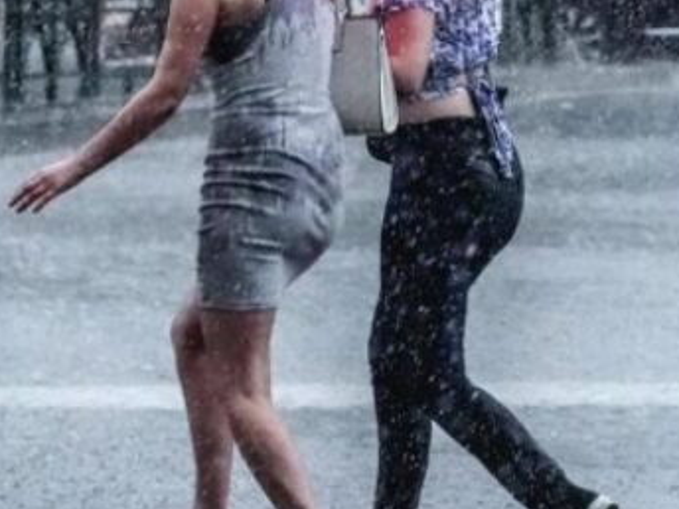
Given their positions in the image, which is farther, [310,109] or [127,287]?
[127,287]

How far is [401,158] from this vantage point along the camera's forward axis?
772cm

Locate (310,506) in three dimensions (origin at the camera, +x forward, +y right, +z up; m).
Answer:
(7.51, -0.06, -0.50)

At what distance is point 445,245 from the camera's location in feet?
25.4

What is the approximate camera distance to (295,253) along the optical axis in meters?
7.50

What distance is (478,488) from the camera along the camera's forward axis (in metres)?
9.33

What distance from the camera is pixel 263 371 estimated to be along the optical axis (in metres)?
7.55

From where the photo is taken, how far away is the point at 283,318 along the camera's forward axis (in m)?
13.0

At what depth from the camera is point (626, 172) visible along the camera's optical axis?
20311mm

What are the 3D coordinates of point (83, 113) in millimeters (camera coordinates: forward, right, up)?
(22952, -1542, 851)

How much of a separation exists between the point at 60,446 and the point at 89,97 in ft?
47.1

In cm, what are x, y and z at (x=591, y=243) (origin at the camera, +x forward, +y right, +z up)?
(1601, 106, 5)

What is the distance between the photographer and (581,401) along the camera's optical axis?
10.9 m

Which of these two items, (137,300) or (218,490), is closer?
(218,490)

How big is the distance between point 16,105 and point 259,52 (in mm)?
16066

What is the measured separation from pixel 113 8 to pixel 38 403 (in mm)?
14036

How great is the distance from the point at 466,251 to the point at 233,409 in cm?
61

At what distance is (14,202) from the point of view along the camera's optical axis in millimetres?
7233

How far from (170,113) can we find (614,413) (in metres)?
3.46

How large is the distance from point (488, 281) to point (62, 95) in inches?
427
